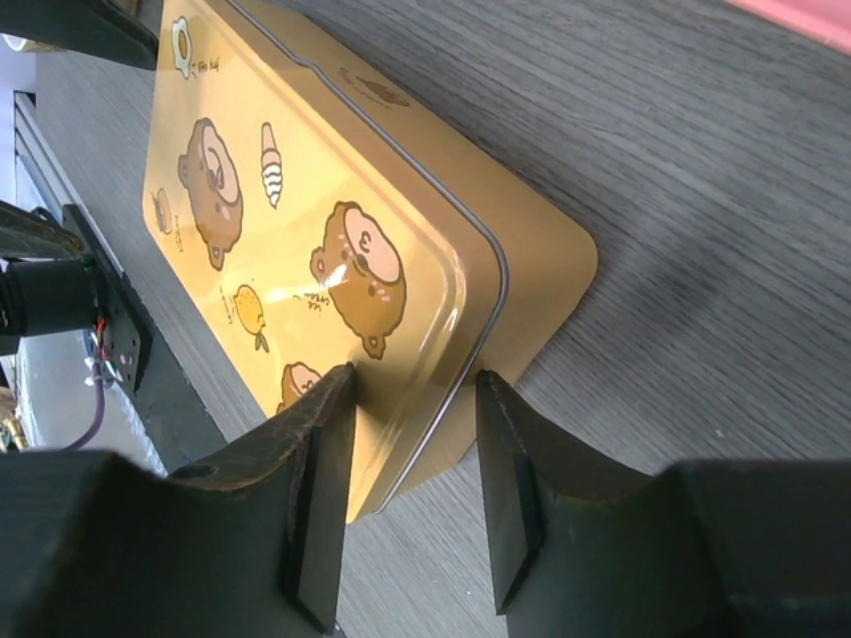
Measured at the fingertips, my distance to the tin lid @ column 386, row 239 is 4cm.
